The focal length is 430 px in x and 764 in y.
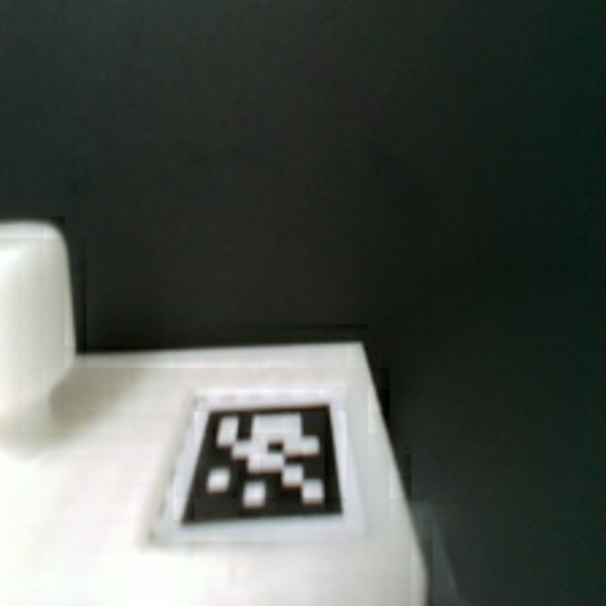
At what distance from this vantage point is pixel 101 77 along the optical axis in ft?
0.280

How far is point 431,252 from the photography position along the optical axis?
9.3 centimetres

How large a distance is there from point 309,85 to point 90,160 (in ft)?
0.149

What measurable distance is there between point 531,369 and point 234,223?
0.069 meters

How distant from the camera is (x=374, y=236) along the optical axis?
9.2 cm

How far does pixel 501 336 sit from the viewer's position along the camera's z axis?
96 millimetres

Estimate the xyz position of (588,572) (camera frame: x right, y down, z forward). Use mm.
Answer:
(69, 38, 105)

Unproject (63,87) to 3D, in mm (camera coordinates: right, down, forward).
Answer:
(-48, -24, 85)

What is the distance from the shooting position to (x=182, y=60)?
0.085 metres

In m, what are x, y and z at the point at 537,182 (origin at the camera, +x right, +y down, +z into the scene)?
(0.049, -0.014, 0.091)

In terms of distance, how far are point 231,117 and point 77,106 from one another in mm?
31

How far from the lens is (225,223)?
0.090 m

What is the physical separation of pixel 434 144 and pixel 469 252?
0.016m

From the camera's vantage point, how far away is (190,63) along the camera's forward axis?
0.279ft

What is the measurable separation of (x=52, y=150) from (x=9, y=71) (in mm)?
11

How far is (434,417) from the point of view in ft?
0.322

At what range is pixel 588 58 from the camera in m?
0.088
